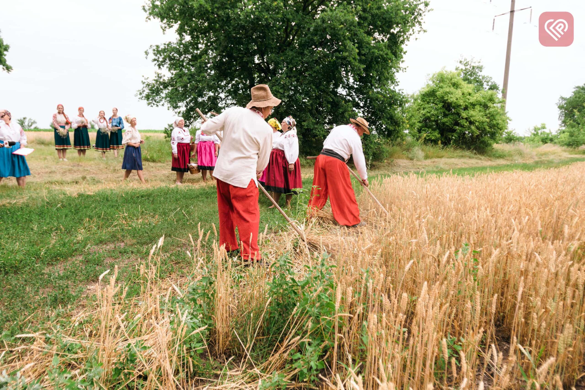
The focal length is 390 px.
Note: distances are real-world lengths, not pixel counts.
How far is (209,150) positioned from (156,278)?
7.40 metres

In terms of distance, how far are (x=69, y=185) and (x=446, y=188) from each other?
8.68 meters

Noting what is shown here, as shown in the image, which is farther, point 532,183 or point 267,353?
point 532,183

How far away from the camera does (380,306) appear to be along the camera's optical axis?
2832 millimetres

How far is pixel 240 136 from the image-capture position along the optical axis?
3.97 metres

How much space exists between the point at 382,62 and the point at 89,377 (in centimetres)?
1637

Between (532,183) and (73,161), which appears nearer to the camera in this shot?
(532,183)

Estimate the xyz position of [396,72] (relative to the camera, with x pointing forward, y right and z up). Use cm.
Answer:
(1762, 469, 555)

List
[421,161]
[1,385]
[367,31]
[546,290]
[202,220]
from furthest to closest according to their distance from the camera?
[421,161]
[367,31]
[202,220]
[546,290]
[1,385]

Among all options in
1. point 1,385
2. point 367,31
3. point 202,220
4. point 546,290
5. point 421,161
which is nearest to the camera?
point 1,385

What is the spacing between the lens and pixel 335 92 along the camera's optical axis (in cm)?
1688

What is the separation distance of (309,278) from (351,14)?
14.2 meters

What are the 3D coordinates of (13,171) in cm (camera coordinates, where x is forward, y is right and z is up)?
(875, -625, 52)

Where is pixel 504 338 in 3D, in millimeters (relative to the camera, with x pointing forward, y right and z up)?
(2773, 1507, -1016)

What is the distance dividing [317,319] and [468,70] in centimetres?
3714

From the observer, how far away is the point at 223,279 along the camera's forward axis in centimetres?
282

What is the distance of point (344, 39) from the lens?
14.6m

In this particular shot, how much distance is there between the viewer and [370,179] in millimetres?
11648

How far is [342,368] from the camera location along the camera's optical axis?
242 cm

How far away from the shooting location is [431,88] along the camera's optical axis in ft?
79.8

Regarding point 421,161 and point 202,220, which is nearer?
point 202,220

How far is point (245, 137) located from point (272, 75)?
12.9 meters

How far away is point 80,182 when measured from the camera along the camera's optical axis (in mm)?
10133
